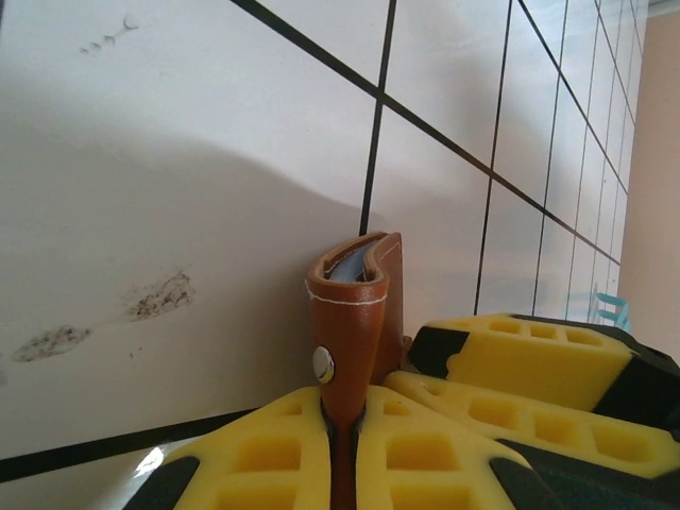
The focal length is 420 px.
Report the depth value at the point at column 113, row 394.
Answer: 82 mm.
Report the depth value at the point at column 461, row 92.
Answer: 184 mm.
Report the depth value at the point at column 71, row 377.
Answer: 76 mm.
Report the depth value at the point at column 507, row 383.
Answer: 132 mm.
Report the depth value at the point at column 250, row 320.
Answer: 106 mm.
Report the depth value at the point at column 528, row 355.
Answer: 129 mm.
